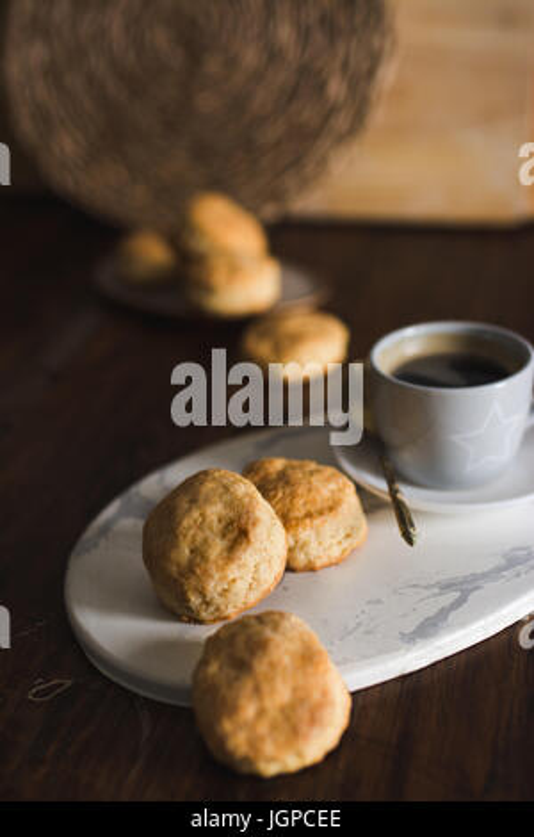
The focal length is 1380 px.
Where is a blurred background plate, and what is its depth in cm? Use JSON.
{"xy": [178, 303], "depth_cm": 93.7}
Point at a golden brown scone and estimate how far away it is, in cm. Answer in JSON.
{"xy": [269, 695], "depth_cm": 53.2}
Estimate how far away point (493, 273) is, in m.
0.990
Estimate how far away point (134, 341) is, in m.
0.905
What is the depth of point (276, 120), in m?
1.025
